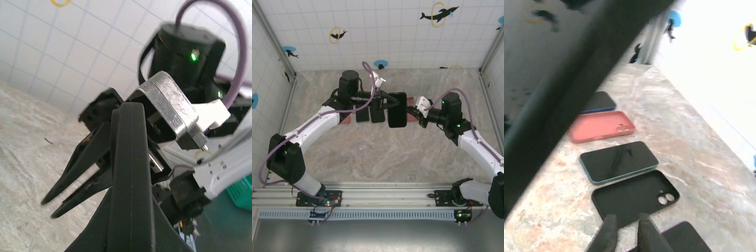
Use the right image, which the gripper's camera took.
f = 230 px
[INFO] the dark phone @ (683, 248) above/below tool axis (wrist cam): 22.0 centimeters down.
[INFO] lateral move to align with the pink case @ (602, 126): 5.2 centimeters left.
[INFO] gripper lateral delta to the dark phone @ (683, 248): 8.6 centimeters right.
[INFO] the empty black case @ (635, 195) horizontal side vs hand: Right.
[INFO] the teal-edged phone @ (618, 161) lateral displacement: 1.5 centimeters left.
